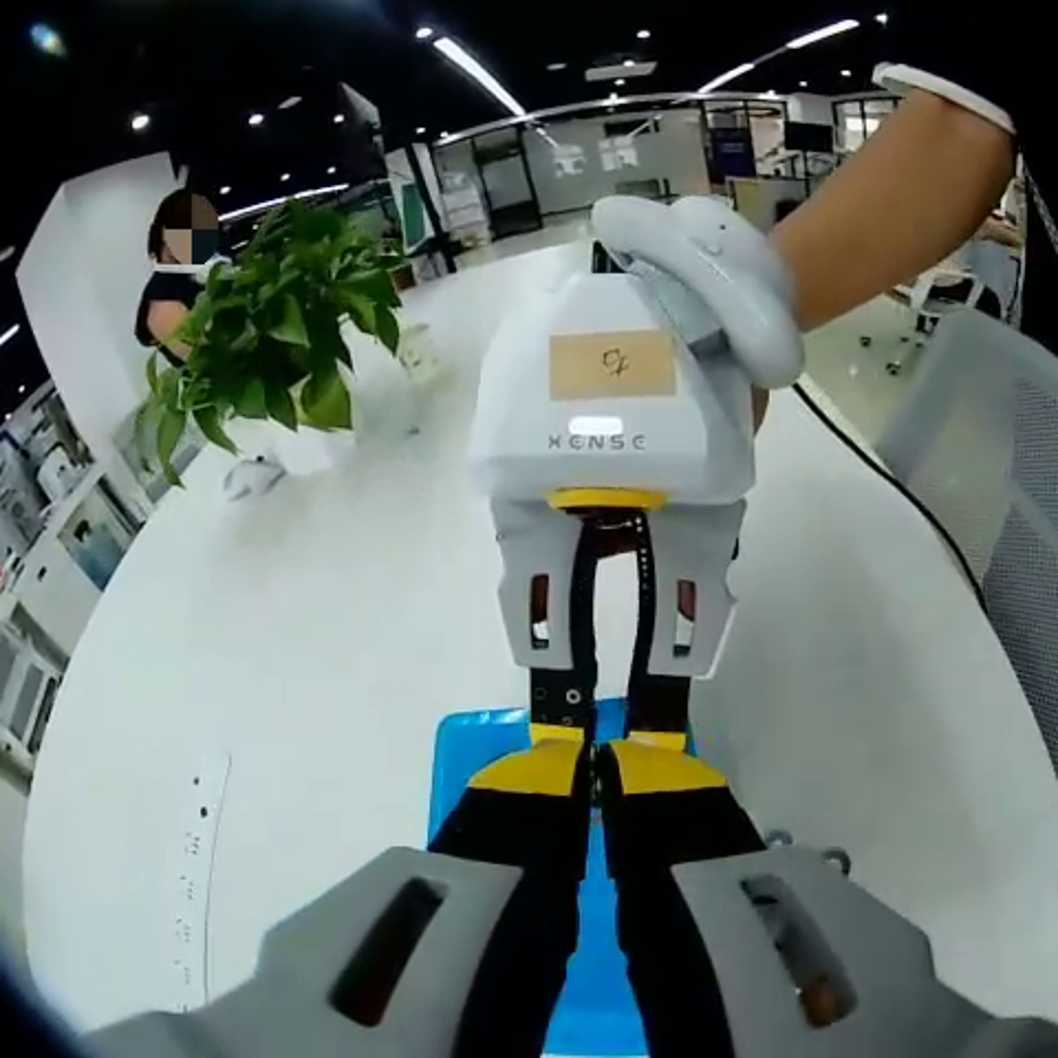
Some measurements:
Q1. how long the tan sticker near column 607, row 362 in real life
A1. 1.0 inches

Q2. How much distance separates the camera from the tan sticker near column 607, row 362?
Options: 6.4 inches | 3.5 inches | 1.9 inches
A2. 3.5 inches

